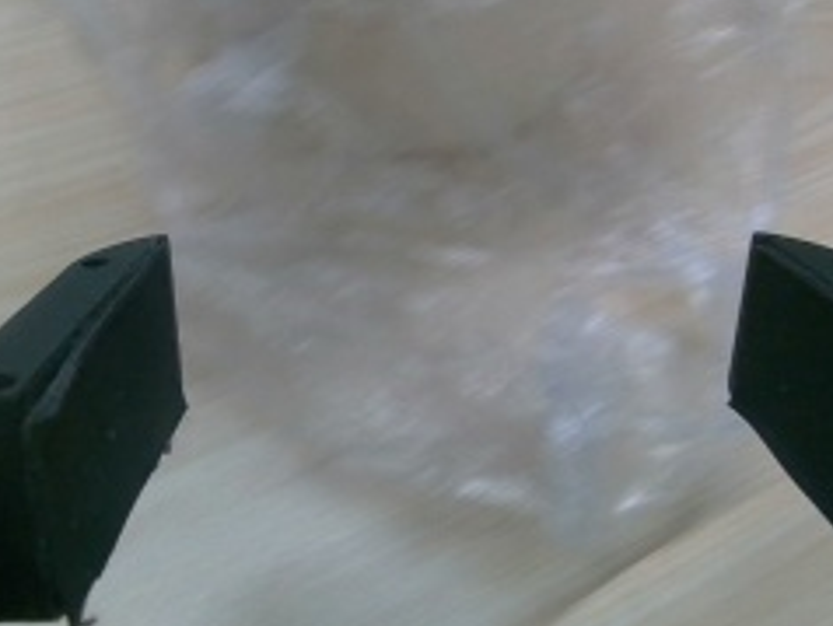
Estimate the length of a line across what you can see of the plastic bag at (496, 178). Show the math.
Actual span ≈ 18.1 cm
Edge pixels: (148, 178), (771, 178)
Apparent span = 771 - 148 = 623 px
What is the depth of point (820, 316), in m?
0.08
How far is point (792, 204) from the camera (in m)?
0.22
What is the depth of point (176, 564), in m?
0.15
